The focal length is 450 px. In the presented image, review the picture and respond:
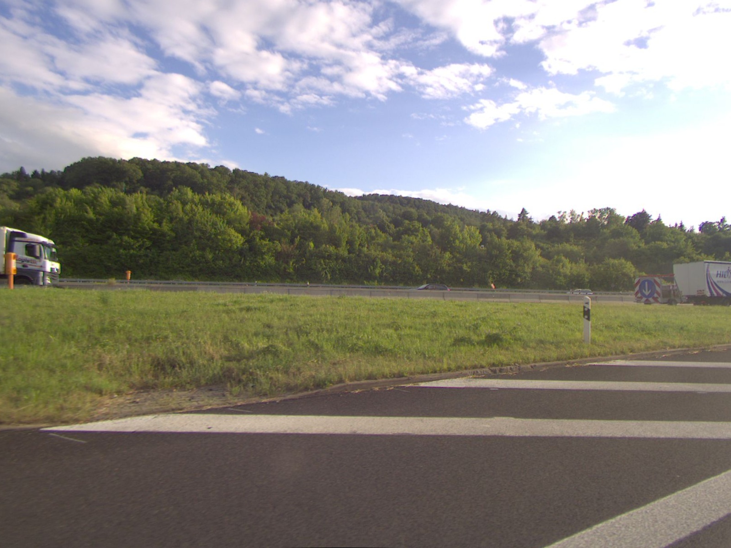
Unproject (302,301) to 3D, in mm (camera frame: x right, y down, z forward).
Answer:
(-1946, 806, 13736)

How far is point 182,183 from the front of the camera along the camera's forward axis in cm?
7184

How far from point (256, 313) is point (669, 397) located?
7669 mm

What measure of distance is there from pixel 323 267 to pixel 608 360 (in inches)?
2492

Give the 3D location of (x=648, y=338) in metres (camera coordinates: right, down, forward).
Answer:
(6.20, 1.36, 10.18)

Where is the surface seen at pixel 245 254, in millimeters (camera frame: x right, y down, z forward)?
(-17867, -2862, 66058)

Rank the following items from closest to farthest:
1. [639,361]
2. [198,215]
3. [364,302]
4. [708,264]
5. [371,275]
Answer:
[639,361] < [364,302] < [708,264] < [198,215] < [371,275]

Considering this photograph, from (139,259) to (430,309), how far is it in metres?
58.3

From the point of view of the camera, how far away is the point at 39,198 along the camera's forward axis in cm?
6368

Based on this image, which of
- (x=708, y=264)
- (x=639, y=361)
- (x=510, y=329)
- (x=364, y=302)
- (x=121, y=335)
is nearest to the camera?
(x=121, y=335)

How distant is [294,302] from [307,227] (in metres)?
62.4

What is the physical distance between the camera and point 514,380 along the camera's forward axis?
6.53 m

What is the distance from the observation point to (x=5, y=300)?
30.8ft

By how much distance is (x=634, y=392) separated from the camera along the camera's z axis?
6.18m

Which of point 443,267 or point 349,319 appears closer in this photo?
point 349,319

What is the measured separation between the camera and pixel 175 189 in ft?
234

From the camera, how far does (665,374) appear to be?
7.41 m

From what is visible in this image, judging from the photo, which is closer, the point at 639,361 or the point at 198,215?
the point at 639,361

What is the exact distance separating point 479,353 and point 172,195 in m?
71.7

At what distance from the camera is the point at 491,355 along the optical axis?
7590 mm

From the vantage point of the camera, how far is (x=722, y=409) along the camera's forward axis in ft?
17.8

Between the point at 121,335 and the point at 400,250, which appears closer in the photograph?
the point at 121,335

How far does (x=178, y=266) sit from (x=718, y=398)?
65.0m
